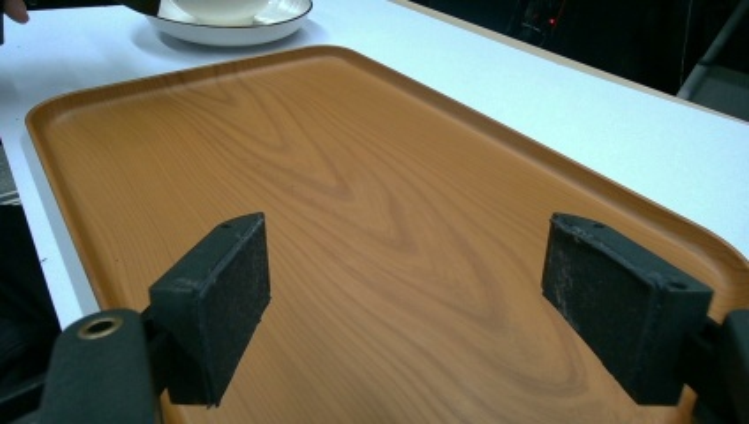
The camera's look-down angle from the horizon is 42 deg.
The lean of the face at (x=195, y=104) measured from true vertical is 89 deg.
